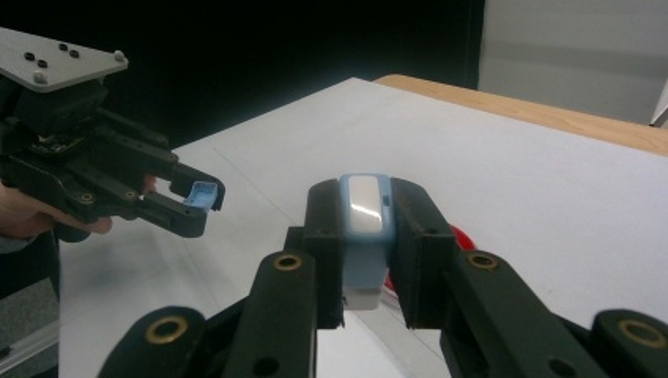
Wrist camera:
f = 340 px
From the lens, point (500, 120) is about 16.7 inches away.
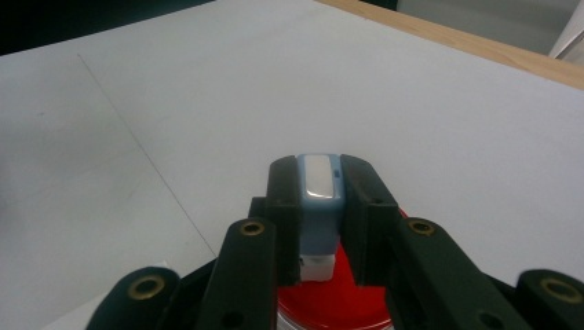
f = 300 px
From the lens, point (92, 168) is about 7.8 inches away.
